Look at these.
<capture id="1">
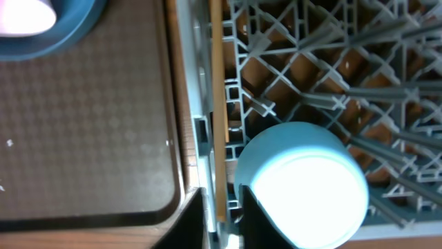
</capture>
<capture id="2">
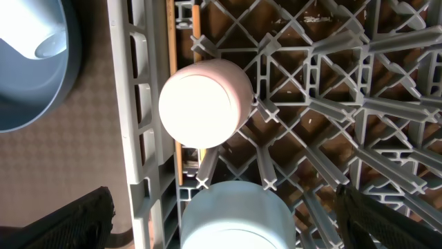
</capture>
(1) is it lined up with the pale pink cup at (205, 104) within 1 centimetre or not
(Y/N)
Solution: N
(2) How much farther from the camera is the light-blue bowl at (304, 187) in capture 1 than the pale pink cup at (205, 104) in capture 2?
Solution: 2.6 centimetres
